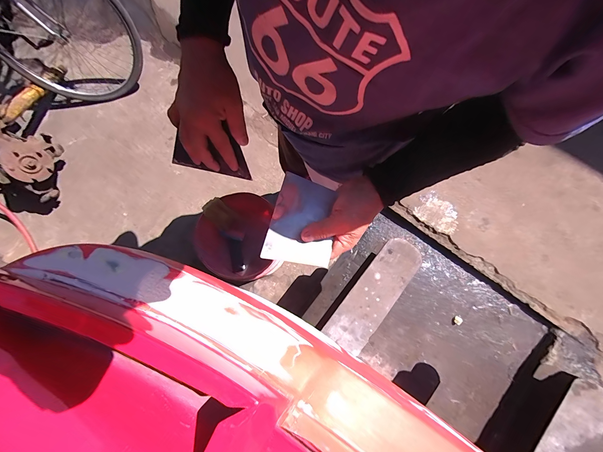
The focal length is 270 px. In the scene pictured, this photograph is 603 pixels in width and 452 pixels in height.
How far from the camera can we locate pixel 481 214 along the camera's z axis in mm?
1305

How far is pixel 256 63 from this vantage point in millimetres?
323

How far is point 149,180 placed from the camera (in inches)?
53.97

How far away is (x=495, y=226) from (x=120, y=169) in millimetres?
1905

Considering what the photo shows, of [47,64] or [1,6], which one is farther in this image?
[1,6]

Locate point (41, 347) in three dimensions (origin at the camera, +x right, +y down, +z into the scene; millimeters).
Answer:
(-225, 106, 229)

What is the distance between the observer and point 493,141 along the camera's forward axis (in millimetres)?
332

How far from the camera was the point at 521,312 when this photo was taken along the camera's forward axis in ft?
4.111

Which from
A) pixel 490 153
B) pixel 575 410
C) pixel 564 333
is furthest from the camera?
pixel 564 333

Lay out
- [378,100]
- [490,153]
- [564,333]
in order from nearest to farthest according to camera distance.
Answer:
[378,100]
[490,153]
[564,333]

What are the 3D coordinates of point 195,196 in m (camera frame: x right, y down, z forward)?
(-0.534, -0.148, 1.329)

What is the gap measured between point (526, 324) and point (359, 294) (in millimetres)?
1009

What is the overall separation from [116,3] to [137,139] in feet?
2.037

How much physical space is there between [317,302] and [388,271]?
559mm

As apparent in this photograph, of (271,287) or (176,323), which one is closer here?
(176,323)

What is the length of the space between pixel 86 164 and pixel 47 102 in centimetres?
37.6

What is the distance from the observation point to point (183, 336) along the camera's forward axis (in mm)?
275

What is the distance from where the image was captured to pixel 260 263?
1.089 m

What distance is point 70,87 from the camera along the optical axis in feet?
4.668

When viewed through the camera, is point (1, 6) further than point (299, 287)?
Yes

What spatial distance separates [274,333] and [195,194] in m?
1.183

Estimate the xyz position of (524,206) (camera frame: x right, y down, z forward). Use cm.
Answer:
(111.7, -9.7, 133.4)

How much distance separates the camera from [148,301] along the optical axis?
282mm
